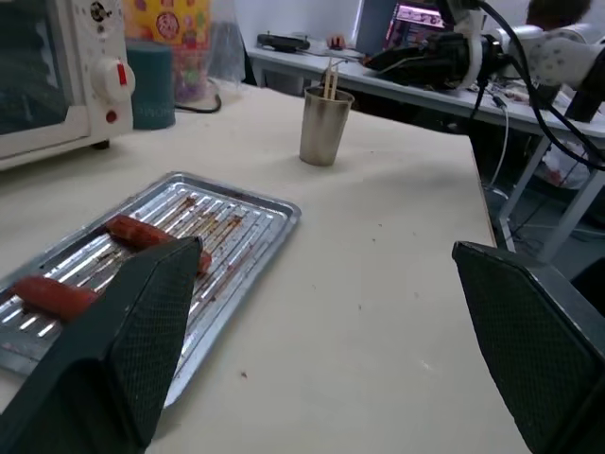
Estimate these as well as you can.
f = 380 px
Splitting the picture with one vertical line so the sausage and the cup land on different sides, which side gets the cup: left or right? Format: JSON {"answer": "right"}
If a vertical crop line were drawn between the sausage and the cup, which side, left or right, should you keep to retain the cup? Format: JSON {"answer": "right"}
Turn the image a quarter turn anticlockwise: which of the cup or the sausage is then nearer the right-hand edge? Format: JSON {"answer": "the sausage"}
